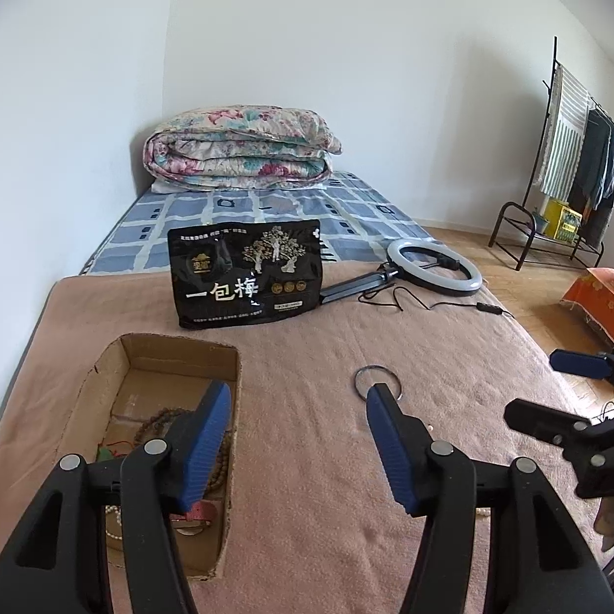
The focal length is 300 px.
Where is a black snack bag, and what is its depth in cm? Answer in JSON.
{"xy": [233, 272], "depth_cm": 44.5}
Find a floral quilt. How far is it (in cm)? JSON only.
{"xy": [239, 145], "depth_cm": 97.9}
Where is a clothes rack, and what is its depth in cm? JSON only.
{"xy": [526, 225], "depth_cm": 160.6}
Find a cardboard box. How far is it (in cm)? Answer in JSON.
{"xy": [143, 374], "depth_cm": 36.2}
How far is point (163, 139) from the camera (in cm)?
86.2
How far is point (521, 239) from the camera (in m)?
1.963
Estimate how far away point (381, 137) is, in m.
1.482
